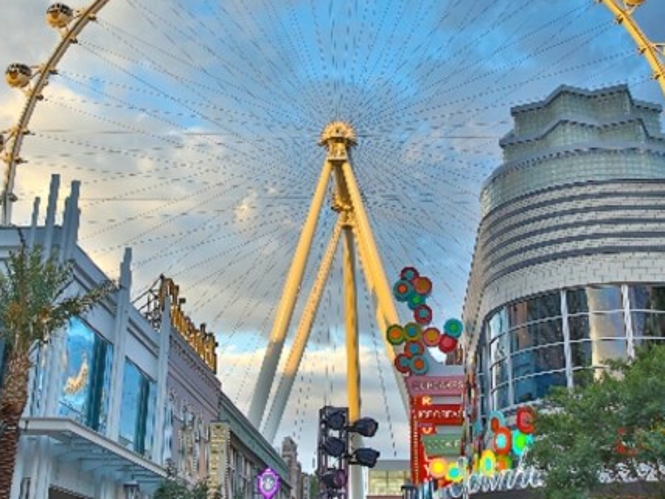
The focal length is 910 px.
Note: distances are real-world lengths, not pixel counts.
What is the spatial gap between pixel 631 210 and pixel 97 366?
21.7 meters

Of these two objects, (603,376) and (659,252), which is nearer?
(603,376)

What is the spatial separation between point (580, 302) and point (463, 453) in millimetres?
19796

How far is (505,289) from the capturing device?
38724 millimetres

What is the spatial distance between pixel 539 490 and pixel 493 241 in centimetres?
1372

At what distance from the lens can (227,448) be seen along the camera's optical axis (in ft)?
186

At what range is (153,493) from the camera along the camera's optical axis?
3799 centimetres

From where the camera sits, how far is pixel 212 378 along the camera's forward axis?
5375 cm

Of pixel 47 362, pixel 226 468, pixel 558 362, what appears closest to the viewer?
pixel 47 362

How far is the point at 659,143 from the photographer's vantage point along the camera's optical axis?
4256cm

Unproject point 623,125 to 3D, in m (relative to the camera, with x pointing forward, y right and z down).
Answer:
(42.00, 13.53, -5.77)

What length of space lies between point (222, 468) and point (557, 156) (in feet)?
89.4

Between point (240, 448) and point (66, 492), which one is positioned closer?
point (66, 492)

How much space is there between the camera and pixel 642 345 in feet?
106

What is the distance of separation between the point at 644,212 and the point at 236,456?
3705cm

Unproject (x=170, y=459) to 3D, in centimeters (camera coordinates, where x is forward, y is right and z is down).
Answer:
(4238, -753, 975)

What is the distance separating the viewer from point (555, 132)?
42.6 m

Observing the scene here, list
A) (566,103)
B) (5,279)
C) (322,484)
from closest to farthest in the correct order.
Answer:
(322,484) < (5,279) < (566,103)

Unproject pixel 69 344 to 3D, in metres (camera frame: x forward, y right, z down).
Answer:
(29.40, -8.44, 3.05)

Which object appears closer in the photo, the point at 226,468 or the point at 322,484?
the point at 322,484

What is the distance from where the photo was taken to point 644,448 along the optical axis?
24159 mm

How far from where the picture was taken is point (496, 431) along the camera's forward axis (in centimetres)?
3569

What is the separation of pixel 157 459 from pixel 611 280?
20.5 metres
